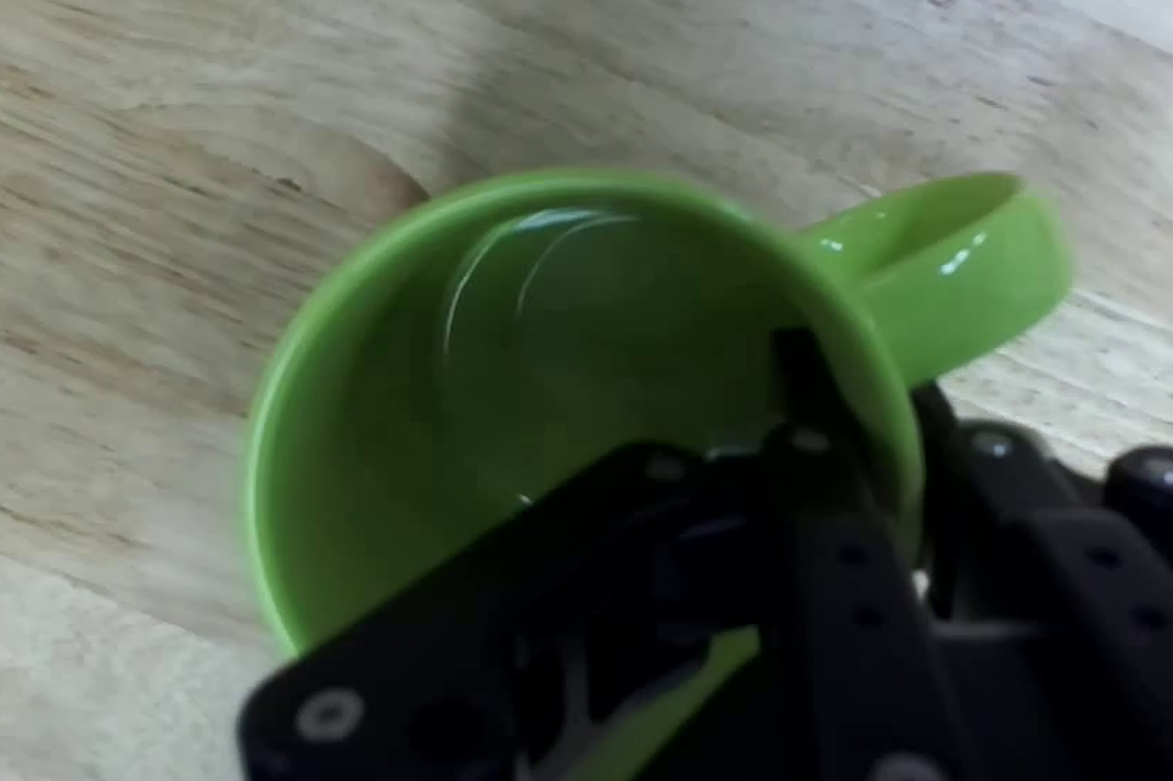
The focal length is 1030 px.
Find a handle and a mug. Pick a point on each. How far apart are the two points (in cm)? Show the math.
Handle: pixel (946, 250), depth ≈ 14.8 cm
Mug: pixel (535, 330), depth ≈ 21.2 cm
Offset across the image ≈ 6.9 cm
Depth offset = 21.2 − 14.8 = 6.4 cm
Straight-line distance = √(offset across the image² + depth offset²) = √(6.9² + 6.4²) = 9.4 cm
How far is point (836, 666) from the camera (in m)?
0.082
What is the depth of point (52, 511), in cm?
23.0
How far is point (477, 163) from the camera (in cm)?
22.2
